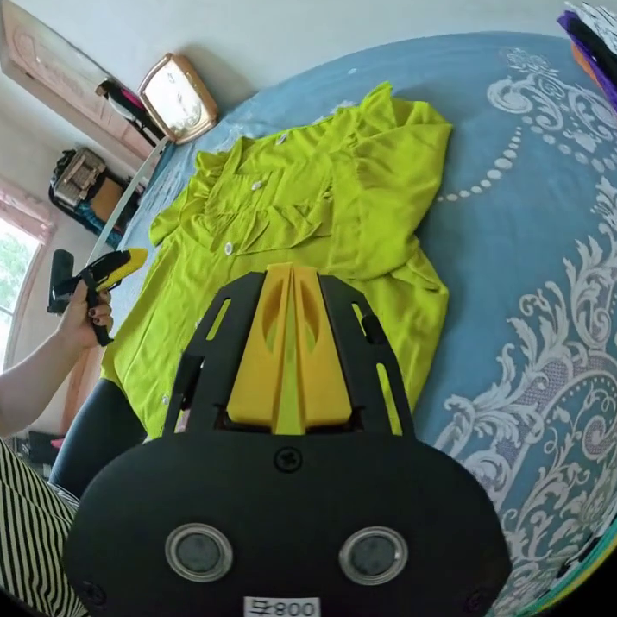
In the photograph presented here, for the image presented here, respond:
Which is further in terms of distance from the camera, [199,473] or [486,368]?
[486,368]

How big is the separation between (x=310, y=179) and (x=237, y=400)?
34.5 centimetres

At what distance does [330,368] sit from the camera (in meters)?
0.075

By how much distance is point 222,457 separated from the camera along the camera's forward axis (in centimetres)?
4.8

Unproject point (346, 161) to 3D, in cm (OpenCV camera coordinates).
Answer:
(5.6, -20.1, 29.5)

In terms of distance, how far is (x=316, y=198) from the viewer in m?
0.311

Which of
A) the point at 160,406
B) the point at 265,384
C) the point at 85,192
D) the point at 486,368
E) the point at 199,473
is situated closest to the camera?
the point at 199,473

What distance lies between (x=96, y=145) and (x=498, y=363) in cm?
265.4

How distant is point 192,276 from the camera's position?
42.3 cm

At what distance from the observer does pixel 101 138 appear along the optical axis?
1.206 metres

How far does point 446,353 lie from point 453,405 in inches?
1.71

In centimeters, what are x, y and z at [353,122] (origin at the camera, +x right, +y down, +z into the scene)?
(7.8, -29.2, 31.1)

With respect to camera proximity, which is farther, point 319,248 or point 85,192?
point 85,192

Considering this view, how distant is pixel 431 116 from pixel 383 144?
81 millimetres

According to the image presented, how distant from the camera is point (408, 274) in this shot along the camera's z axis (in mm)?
206

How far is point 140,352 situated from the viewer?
434 mm

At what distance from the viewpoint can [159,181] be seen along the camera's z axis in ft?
2.807

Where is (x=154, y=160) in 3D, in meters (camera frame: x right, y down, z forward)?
(-0.748, -0.702, 0.878)

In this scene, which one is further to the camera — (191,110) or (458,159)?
(191,110)

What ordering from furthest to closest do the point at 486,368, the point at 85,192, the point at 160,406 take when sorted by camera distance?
the point at 85,192 > the point at 160,406 > the point at 486,368

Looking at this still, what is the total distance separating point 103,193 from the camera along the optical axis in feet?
5.503

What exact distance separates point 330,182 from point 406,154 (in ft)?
0.361

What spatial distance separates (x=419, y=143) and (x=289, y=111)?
39.1 cm
